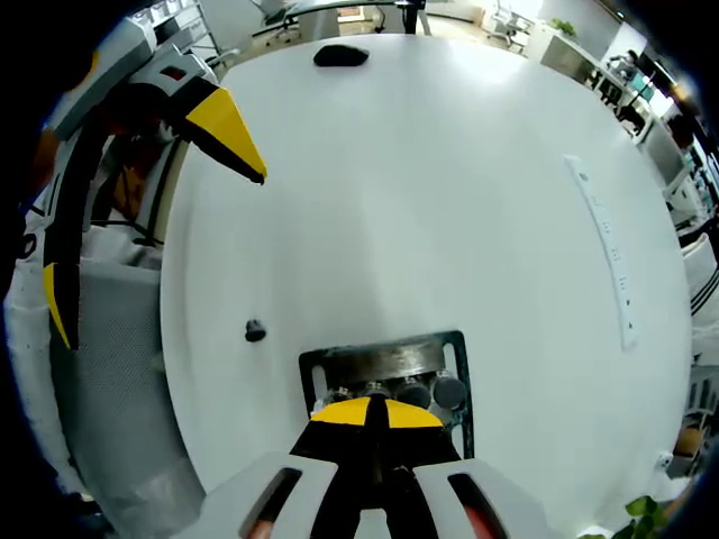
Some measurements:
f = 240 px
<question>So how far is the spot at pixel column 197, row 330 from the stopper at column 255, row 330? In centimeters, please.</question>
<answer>About 8.1 cm apart.</answer>
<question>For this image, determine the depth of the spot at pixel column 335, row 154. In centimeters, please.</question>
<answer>Maybe 22.5 cm.</answer>
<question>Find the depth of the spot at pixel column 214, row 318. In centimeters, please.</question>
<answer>The camera is 19.3 cm from the spot at pixel column 214, row 318.</answer>
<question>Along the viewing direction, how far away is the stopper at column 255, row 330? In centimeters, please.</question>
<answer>17.9 cm or so.</answer>
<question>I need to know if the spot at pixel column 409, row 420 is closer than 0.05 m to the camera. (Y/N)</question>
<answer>N</answer>
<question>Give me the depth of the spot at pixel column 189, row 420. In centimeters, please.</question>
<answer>17.2 cm from the camera.</answer>
